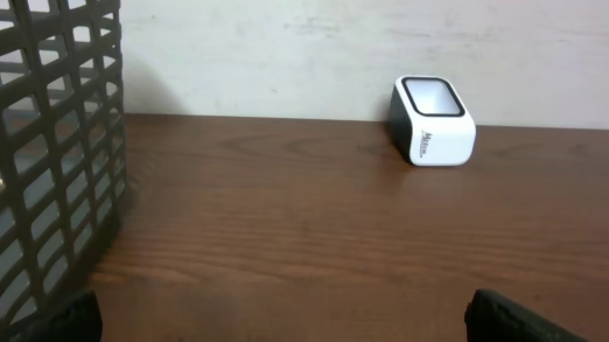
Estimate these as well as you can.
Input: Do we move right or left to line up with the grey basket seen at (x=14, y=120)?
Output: Left.
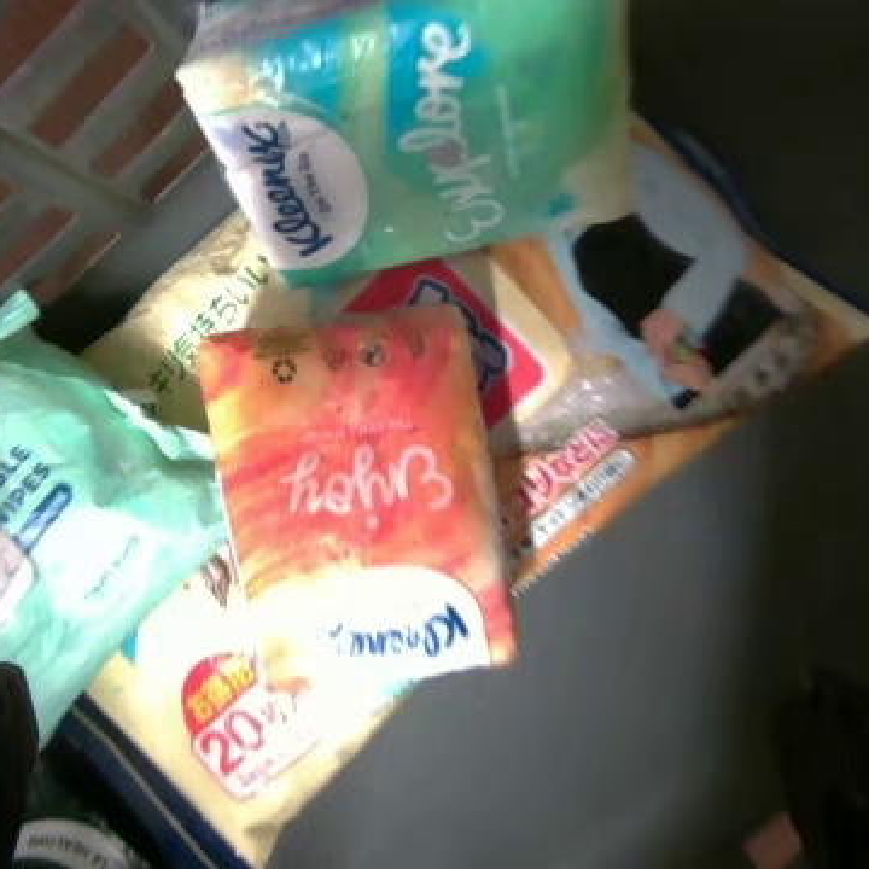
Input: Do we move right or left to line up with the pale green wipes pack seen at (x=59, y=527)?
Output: Left.
